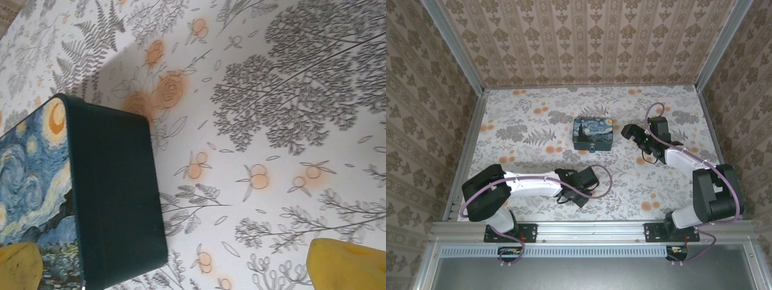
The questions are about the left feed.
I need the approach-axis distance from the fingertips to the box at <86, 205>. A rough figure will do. 0.06 metres.
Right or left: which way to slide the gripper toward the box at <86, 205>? Left.
